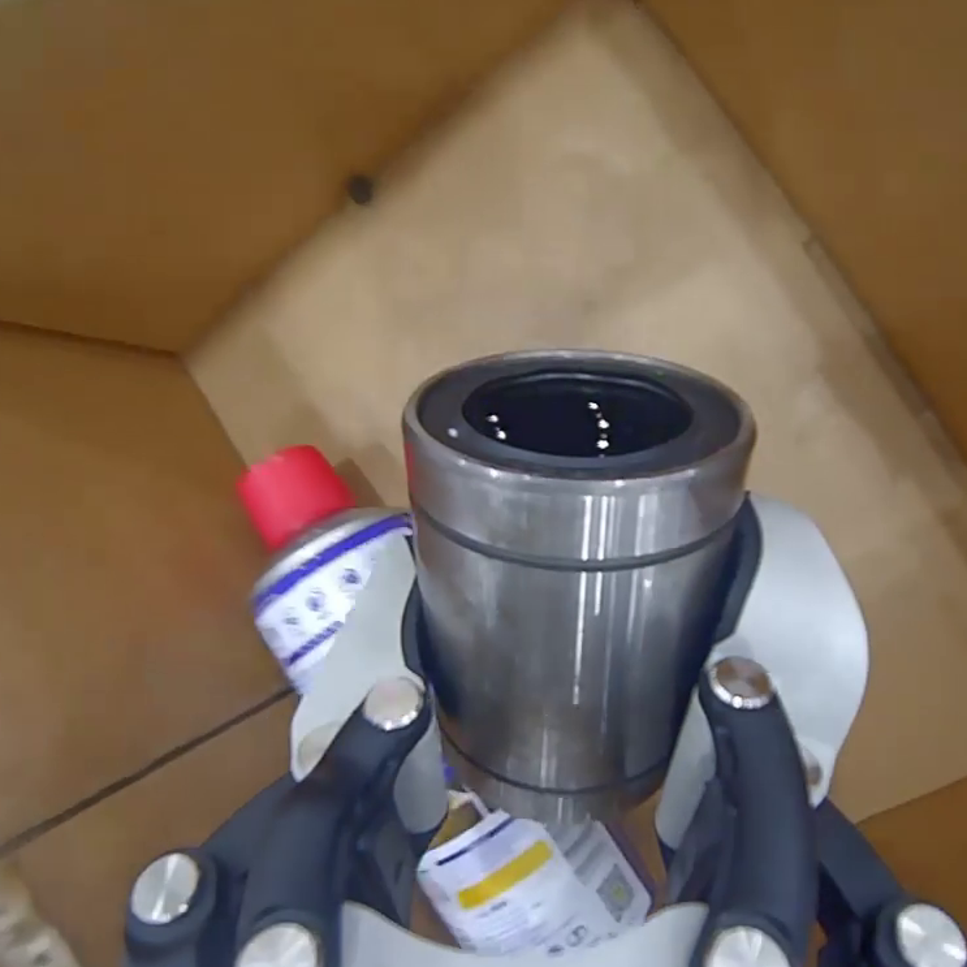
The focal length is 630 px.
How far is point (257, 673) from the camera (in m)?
0.203
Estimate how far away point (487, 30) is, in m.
0.191
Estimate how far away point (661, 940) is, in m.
0.061
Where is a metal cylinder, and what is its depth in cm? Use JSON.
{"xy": [579, 582], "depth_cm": 8.4}
